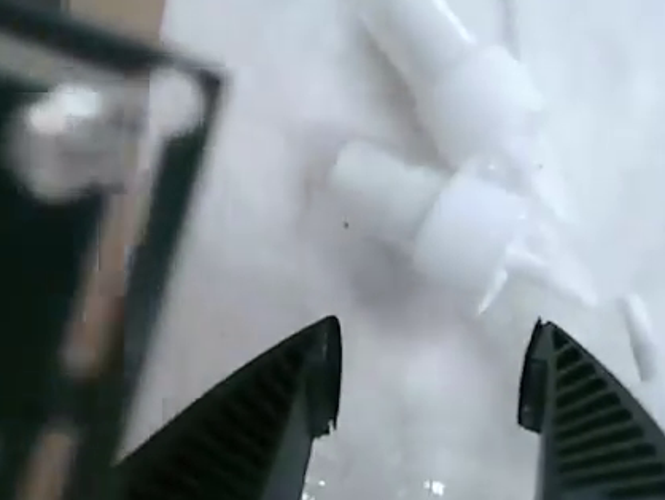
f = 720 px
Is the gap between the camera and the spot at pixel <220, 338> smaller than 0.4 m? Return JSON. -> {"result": true}
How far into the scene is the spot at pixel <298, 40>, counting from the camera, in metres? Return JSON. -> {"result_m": 0.17}
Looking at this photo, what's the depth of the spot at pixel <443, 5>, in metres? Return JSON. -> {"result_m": 0.17}
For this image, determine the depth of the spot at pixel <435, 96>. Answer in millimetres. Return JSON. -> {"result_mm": 158}
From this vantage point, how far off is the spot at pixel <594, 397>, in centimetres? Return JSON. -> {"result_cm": 11}
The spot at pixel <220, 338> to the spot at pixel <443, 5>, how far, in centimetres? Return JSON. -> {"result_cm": 9}
